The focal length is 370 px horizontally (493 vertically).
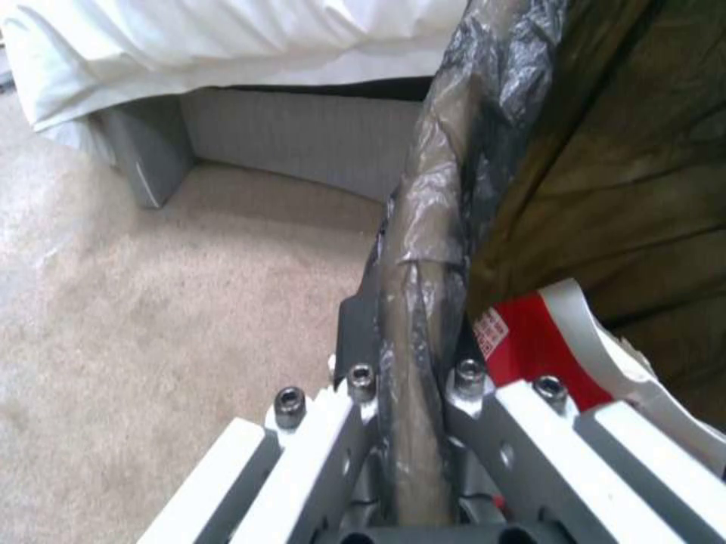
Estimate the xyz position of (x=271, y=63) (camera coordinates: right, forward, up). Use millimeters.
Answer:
(-127, 510, 220)

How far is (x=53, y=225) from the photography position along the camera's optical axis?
764 mm

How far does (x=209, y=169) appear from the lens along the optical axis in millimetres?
835

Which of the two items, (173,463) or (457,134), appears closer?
(457,134)

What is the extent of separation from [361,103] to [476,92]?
506mm

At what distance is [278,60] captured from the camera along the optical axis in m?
0.50

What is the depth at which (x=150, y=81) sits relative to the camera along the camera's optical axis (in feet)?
1.91

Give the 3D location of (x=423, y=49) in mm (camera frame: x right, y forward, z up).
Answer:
(72, 445, 205)

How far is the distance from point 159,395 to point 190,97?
0.48 m

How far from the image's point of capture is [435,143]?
130 millimetres

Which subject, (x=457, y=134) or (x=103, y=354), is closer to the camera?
(x=457, y=134)

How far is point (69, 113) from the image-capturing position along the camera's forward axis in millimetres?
589

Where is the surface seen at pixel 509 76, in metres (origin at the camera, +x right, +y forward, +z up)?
(0.054, 0.135, 0.055)

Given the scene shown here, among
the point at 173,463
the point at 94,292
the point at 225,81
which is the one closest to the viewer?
the point at 173,463

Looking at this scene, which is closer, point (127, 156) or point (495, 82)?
point (495, 82)

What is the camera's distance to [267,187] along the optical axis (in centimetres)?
78.2

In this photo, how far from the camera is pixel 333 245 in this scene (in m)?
0.67

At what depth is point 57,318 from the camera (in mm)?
619

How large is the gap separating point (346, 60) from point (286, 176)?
1.181 feet

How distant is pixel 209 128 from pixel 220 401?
0.48m

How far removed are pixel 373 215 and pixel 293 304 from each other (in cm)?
21.3

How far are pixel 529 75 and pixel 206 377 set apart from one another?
512mm

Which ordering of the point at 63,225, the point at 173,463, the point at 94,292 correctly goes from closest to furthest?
1. the point at 173,463
2. the point at 94,292
3. the point at 63,225
